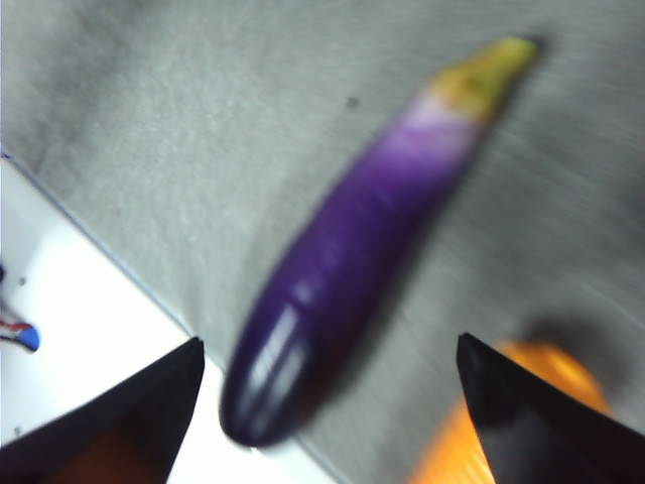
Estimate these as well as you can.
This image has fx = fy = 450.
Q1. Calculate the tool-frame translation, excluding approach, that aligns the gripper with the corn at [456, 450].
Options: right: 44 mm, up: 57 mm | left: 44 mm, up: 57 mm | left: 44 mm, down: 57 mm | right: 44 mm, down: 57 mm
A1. right: 44 mm, down: 57 mm

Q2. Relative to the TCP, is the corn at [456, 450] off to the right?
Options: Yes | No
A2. Yes

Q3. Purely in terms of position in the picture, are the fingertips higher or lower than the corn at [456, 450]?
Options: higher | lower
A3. higher

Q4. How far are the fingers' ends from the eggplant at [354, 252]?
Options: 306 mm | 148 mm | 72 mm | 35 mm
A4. 72 mm

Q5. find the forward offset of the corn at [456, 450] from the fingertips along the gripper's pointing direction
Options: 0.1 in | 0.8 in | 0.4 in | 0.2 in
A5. 0.8 in

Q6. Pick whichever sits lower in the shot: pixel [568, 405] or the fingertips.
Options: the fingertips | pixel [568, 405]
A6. pixel [568, 405]

